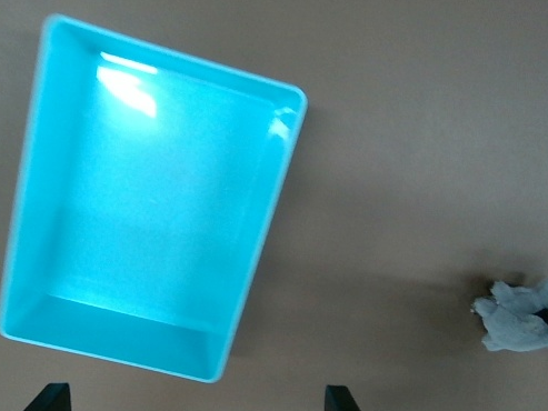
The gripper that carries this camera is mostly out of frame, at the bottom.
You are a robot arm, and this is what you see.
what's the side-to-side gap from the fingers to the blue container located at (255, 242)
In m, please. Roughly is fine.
0.04 to the right
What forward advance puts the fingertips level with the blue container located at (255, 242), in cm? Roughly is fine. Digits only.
29
